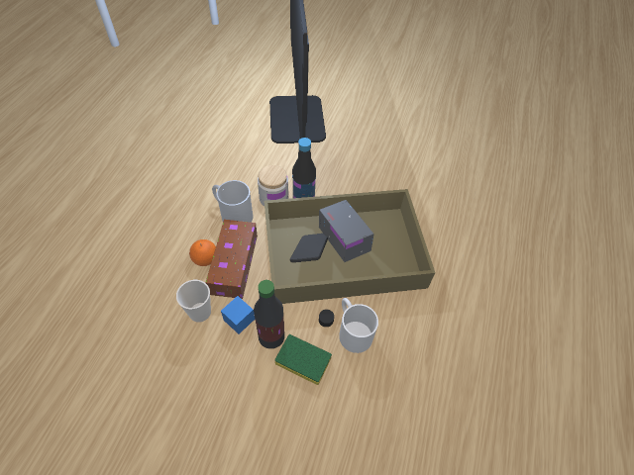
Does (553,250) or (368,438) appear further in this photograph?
(553,250)

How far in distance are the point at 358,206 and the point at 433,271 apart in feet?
0.925

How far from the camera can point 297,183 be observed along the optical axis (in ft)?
3.798

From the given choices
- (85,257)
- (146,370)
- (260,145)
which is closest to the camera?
(146,370)

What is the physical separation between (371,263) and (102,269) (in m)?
0.667

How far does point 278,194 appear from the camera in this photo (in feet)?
3.940

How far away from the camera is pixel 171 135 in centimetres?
140.5

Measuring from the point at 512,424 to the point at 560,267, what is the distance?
0.443 meters

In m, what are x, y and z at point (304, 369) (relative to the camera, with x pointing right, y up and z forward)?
(-0.026, -0.281, 0.971)

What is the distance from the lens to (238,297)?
1035mm

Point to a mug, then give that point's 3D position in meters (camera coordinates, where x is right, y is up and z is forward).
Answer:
[234,196], at (-0.221, 0.110, 1.219)

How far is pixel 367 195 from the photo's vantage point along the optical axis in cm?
119.7

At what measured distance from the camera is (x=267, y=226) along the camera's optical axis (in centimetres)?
112.5

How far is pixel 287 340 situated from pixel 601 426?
680 mm

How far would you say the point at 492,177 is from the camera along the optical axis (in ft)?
4.430

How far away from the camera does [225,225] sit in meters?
1.141

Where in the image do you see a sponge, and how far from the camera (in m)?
(303, 359), 0.984 m

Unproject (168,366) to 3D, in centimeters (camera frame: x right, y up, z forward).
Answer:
(-32.1, -28.0, 99.0)

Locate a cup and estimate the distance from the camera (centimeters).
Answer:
(194, 298), 105.8 centimeters

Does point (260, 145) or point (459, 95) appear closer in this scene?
point (260, 145)
